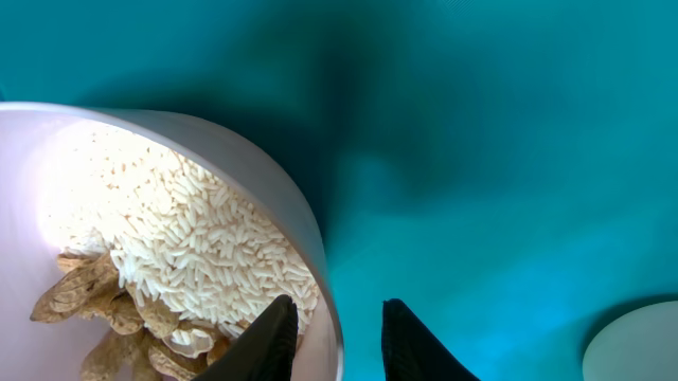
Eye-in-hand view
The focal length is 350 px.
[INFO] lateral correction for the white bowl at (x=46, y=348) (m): left by 0.100
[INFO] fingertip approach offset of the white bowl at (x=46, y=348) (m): 0.011
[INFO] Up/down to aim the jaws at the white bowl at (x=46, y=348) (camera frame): down
